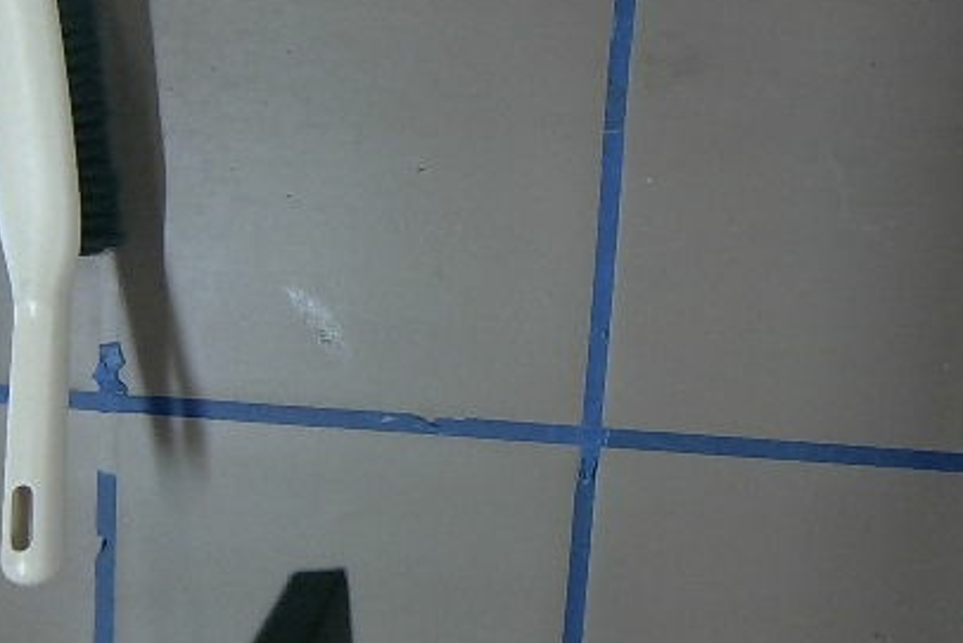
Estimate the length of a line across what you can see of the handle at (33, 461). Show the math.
Real size ≈ 12.2 cm
Edge pixels: (30, 582), (39, 300)
Apparent size = √((39 - 30)² + (582 - 300)²) = 282 px
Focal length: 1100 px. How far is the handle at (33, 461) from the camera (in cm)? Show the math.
Depth = focal length · real size / apparent size = 1100 · 12.2 / 282 = 47.6 cm
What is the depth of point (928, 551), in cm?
56.1
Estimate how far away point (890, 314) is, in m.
0.55
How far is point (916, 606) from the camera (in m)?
0.56
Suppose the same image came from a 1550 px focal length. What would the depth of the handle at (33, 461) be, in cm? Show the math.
Depth = focal length · real size / apparent size = 1550 · 12.2 / 282 = 67.1 cm
